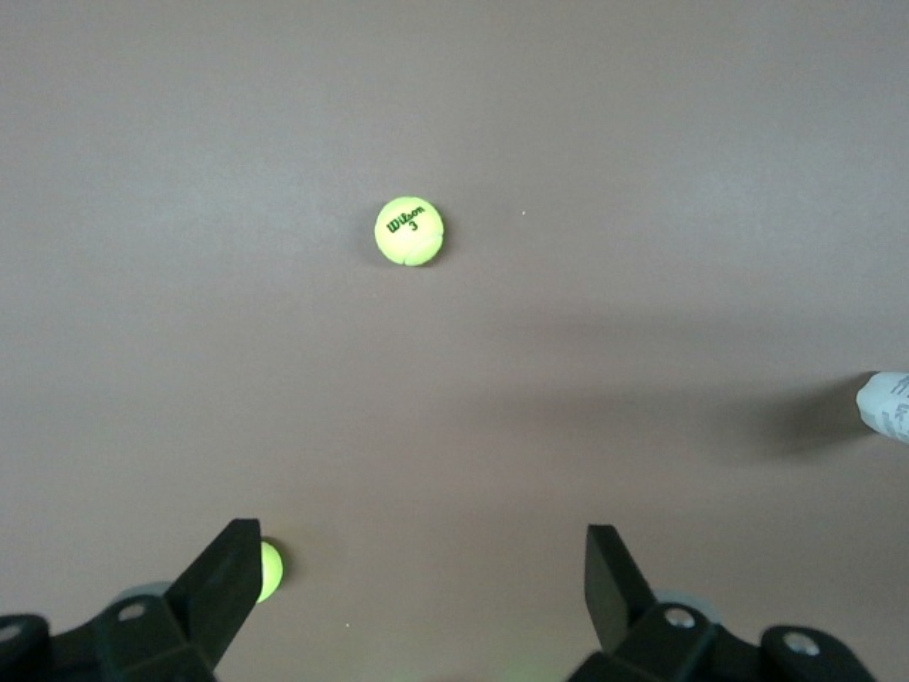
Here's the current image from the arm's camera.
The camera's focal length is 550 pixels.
jaw alignment to the tennis ball at pixel [408, 223]:
39 mm to the left, then 148 mm up
fingertip plane to the tennis ball at pixel [408, 223]:
380 mm
